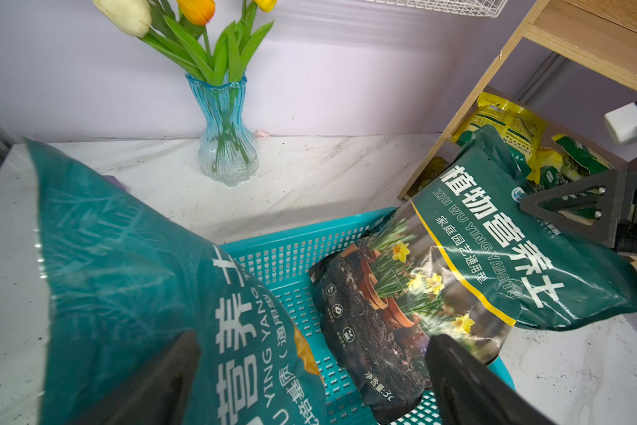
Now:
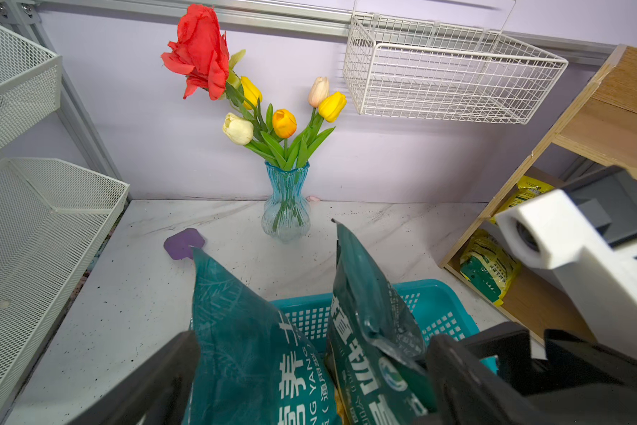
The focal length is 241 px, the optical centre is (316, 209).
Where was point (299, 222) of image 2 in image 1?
[245, 159]
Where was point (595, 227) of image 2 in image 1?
moved
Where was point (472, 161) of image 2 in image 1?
[432, 83]
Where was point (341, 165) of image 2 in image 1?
[290, 89]
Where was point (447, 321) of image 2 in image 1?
hidden
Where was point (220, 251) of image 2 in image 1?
[149, 200]
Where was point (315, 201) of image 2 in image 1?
[265, 137]
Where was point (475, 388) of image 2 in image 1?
on the gripper
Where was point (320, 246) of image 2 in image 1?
[273, 185]
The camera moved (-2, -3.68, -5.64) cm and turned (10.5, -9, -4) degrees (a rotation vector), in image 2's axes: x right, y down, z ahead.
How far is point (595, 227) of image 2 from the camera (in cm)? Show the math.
Match in image 1: it moved, so can't triangulate
Estimated depth ~ 10.6 cm
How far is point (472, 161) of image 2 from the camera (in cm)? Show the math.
Match in image 1: (432, 83)
Lens distortion: small, but non-square pixels can throw off triangulation
Estimated depth ~ 60.8 cm
